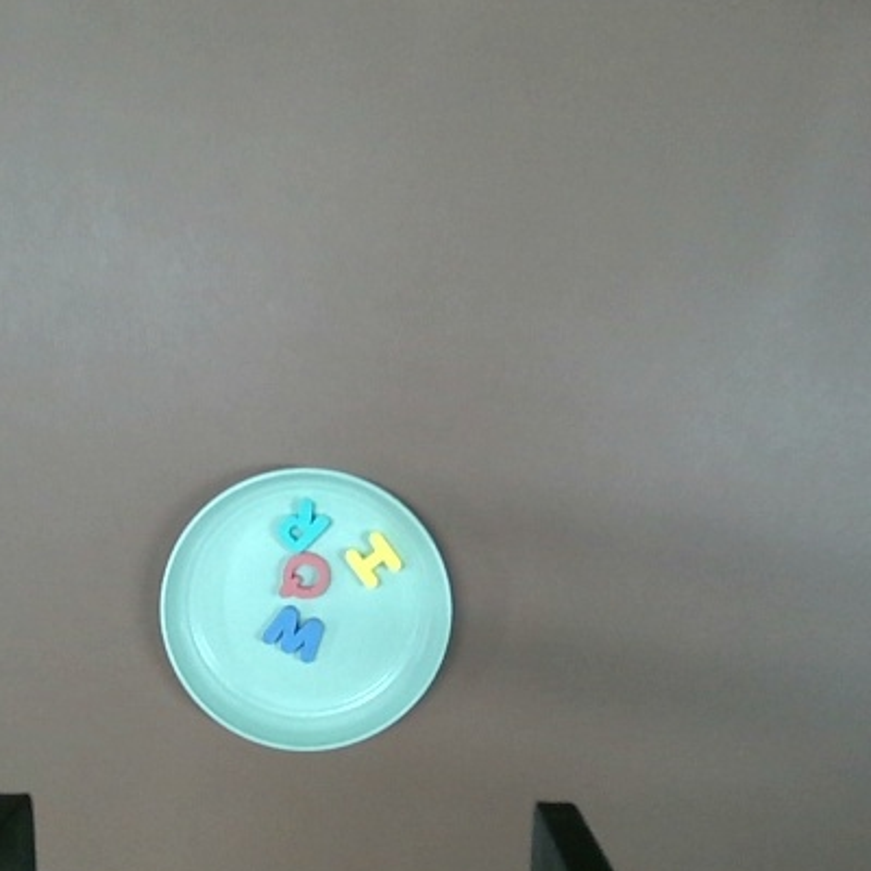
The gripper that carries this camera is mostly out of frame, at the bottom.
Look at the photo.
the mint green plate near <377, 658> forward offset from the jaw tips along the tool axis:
436 millimeters
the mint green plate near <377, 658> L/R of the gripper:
right
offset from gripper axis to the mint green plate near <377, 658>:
right 38 millimeters / down 72 millimeters
